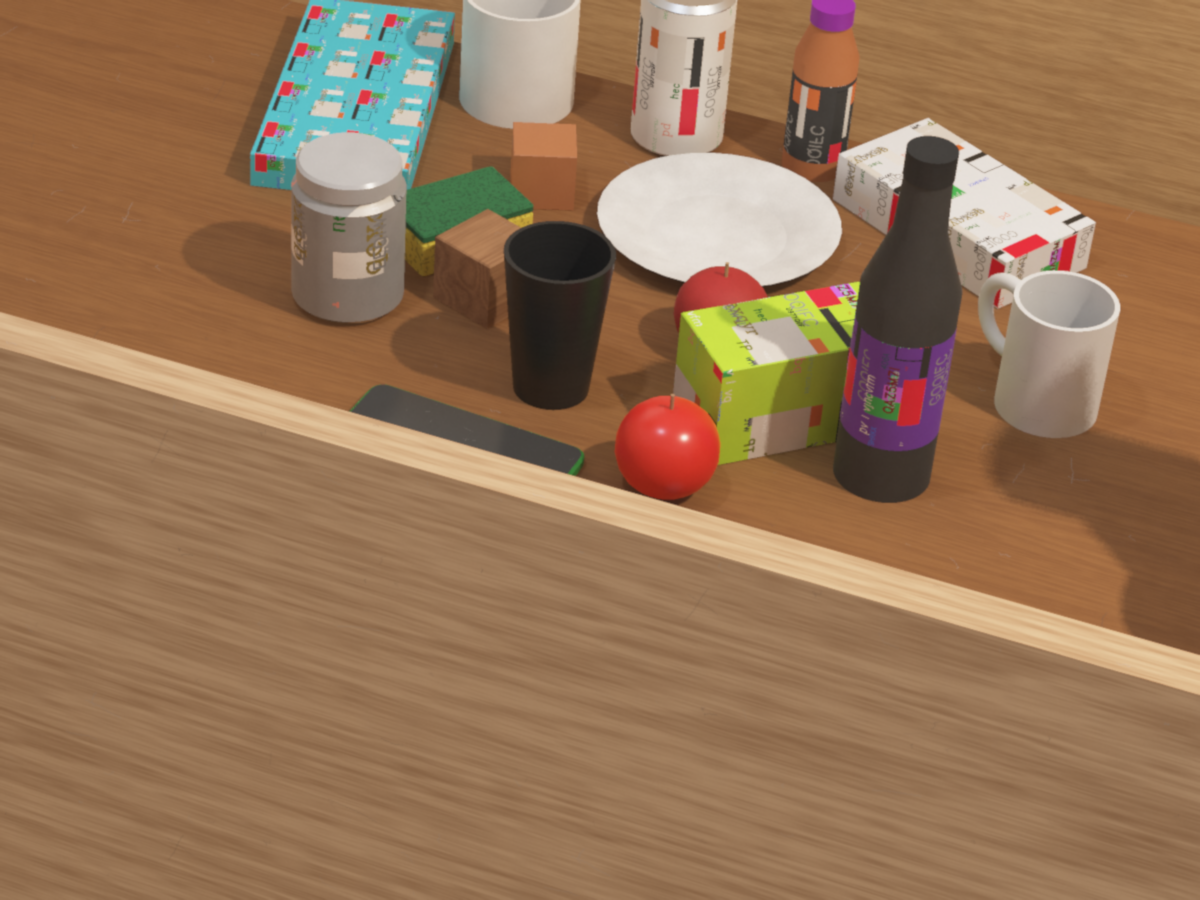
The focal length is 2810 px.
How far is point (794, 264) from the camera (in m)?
1.874
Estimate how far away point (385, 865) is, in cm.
114.4
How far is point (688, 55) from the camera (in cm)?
193.7
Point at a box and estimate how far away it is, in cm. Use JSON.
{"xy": [355, 83], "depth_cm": 199.5}
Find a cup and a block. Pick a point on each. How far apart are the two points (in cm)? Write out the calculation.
Cup: pixel (556, 309), depth ≈ 169.4 cm
Block: pixel (474, 268), depth ≈ 179.5 cm
Offset in the image plane ≈ 6.2 cm
Depth offset = 179.5 − 169.4 = 10.1 cm
Straight-line distance = √(offset in the image plane² + depth offset²) = √(6.2² + 10.1²) = 11.9 cm
